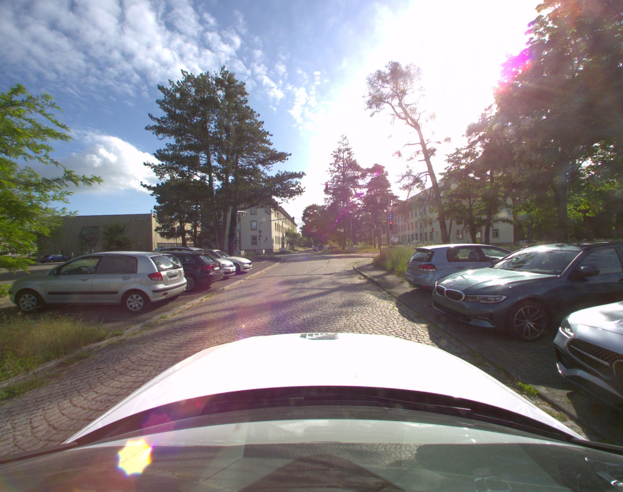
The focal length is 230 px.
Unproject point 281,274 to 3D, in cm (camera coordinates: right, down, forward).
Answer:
(-189, 160, 1275)

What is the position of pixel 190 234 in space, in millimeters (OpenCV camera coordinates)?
(-24552, -1917, 45434)

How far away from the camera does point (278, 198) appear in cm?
2787

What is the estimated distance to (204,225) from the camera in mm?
47546

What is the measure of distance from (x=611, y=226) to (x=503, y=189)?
8351 cm

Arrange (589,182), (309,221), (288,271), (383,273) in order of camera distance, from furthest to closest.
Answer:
(309,221), (589,182), (288,271), (383,273)

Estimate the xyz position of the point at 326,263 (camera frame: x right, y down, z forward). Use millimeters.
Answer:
(857, 1550, 19522)

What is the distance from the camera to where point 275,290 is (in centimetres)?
795

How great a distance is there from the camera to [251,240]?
54752 millimetres

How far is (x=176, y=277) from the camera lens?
657 cm

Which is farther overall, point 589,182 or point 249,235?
point 249,235

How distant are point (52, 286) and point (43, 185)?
12.2 ft

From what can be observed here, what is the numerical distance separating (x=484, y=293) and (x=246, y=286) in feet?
26.0

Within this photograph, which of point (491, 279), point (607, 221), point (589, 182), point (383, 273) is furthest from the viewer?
point (607, 221)

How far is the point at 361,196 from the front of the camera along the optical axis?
145 ft

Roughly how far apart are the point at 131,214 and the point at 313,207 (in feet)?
144

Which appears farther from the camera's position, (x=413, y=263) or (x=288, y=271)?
(x=288, y=271)

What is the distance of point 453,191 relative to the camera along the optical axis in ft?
105

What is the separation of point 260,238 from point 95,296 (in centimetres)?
4971

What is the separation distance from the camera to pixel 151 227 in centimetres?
5520

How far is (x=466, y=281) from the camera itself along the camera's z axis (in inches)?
169

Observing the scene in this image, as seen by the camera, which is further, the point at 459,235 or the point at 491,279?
the point at 459,235

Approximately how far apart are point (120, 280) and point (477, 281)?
778 centimetres
